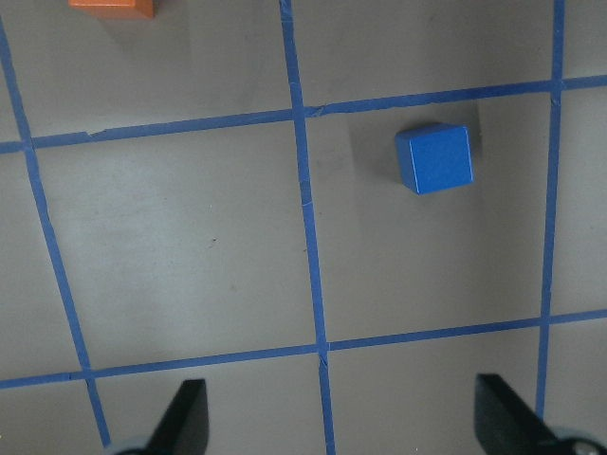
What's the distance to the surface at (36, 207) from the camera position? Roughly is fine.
Maybe 16 inches.
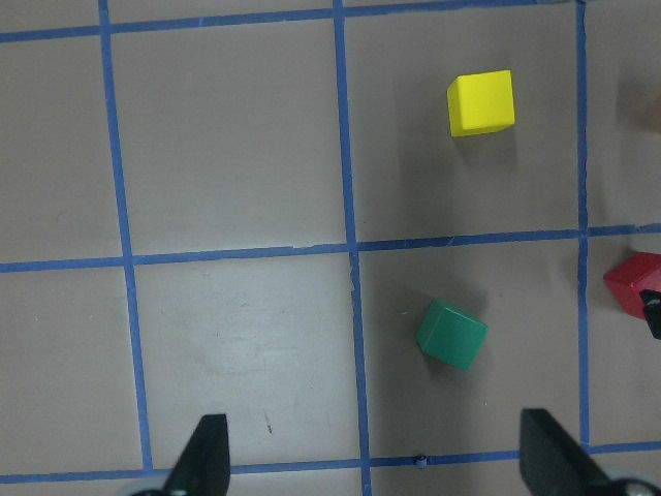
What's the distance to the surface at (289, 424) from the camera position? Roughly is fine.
Maybe 21 inches.
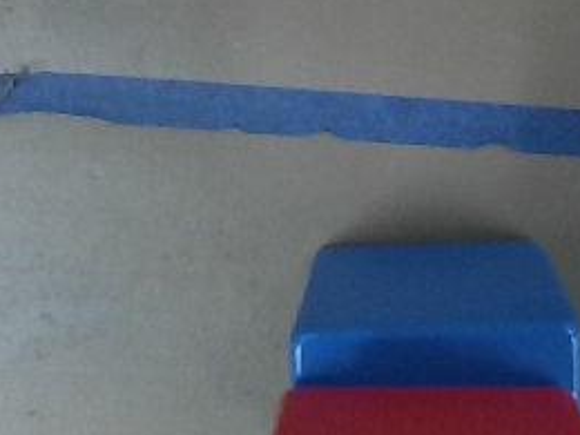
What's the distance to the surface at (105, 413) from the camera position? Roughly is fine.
Maybe 9 inches.
